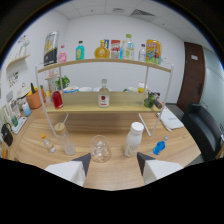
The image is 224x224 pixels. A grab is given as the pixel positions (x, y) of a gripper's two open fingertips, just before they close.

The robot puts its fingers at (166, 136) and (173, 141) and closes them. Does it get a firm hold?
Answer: No

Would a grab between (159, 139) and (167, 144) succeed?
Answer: Yes

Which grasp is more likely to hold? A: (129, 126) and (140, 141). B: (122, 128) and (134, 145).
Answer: A

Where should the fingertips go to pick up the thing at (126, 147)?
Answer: [[126, 131], [144, 136]]

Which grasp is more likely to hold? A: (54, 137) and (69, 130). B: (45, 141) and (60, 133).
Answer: A

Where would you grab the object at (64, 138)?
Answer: [[54, 137], [69, 130]]

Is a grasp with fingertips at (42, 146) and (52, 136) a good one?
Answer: Yes

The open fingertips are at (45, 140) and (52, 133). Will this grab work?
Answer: No

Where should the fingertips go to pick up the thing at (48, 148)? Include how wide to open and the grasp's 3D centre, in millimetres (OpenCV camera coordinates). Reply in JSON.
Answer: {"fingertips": [[42, 144], [50, 137]], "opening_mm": 48, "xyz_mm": [-266, 114, 264]}

